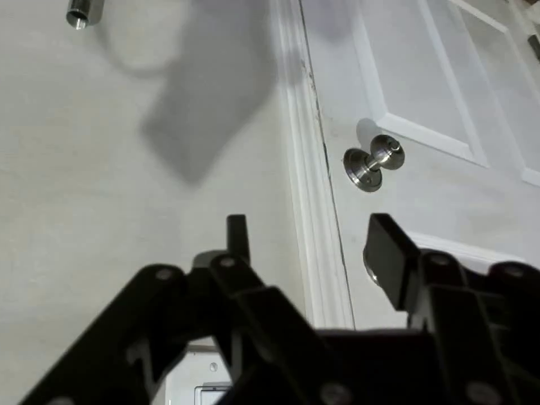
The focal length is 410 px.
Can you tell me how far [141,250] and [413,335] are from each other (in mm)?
313

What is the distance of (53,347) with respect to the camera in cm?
30.3

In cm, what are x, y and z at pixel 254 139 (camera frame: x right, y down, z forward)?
(-2.0, -7.8, 51.2)

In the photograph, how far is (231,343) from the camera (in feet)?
0.361

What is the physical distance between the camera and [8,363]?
0.934 feet

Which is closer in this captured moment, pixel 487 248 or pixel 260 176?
pixel 260 176

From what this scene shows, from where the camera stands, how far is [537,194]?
872 mm

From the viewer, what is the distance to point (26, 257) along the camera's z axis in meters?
0.317

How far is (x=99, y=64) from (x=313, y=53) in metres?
0.349

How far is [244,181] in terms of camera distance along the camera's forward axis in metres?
0.475

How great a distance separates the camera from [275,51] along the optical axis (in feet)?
1.992

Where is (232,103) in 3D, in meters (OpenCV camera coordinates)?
(-0.048, -0.125, 0.517)

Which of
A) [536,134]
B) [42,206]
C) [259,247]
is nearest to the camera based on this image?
[42,206]

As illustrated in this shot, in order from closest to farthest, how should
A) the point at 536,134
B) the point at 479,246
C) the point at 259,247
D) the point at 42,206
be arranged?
the point at 42,206
the point at 259,247
the point at 479,246
the point at 536,134

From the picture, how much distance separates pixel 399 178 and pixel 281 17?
1.006 ft

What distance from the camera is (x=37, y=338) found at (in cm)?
30.0

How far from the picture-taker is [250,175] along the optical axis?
484 millimetres

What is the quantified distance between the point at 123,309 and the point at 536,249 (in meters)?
0.859

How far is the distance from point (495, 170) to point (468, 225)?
18.9 centimetres

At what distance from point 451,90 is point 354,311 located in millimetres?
565

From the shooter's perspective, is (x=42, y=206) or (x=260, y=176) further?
(x=260, y=176)

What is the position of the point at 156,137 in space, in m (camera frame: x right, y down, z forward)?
(-0.122, -0.069, 0.432)
